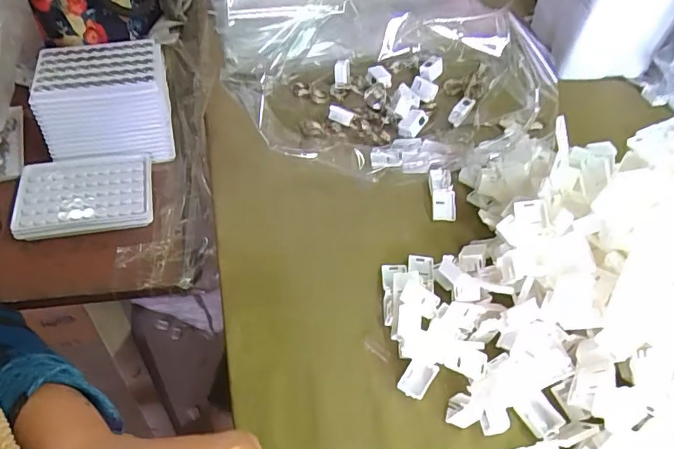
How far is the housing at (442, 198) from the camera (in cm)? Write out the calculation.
Edges: (439, 167), (445, 221)
True span ≈ 4.8 cm
Span in the image = √((445 - 439)² + (221 - 167)²) = 54 px
Focal length ≈ 490 px
Distance = focal length · true span / span in the image = 490 · 4.8 / 54 = 43.6 cm
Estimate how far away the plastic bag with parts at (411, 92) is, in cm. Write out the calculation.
Edges: (222, 81), (559, 96)
True span ≈ 32.1 cm
Span in the image = √((559 - 222)² + (96 - 81)²) = 337 px
Distance = focal length · true span / span in the image = 490 · 32.1 / 337 = 46.7 cm
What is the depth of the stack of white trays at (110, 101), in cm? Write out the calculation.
Edges: (29, 101), (170, 101)
True span ≈ 15.0 cm
Span in the image = 170 - 29 = 141 px
Distance = focal length · true span / span in the image = 490 · 15.0 / 141 = 52.1 cm
